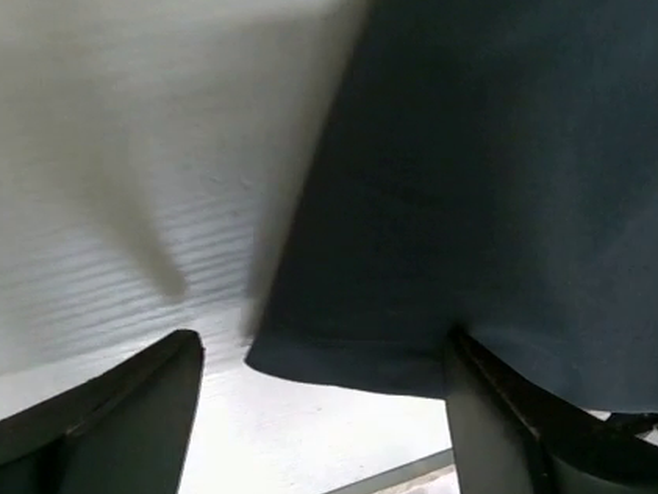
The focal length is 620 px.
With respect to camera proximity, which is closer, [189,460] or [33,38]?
[33,38]

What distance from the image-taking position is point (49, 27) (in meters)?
0.087

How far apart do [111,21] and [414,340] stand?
0.112 metres

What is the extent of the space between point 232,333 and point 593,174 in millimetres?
98

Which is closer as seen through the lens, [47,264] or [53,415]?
[53,415]

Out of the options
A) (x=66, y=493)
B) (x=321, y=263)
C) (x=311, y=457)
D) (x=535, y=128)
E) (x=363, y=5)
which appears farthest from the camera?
(x=311, y=457)

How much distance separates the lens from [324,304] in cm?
15.5

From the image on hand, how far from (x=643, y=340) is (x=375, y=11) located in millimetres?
147

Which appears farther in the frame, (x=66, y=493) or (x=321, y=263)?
(x=321, y=263)

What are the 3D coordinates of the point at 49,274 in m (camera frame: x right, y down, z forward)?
(-0.056, 0.006, 0.125)

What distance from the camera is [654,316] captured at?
0.606 feet

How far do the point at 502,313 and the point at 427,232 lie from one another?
4.0 centimetres

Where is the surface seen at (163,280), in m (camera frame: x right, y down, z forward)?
(-0.037, 0.008, 0.139)

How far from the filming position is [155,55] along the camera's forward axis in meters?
0.096

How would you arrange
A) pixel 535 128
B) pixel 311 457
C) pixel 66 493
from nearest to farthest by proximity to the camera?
pixel 66 493, pixel 535 128, pixel 311 457

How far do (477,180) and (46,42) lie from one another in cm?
8.4

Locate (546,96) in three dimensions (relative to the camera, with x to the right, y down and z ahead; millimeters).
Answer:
(41, -29, 117)

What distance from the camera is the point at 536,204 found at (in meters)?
0.137

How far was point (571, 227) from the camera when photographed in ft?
0.477

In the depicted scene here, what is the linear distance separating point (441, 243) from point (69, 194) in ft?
0.261

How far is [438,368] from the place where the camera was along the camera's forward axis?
180 millimetres

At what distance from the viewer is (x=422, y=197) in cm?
13.2

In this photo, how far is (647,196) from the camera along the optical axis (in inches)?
5.74
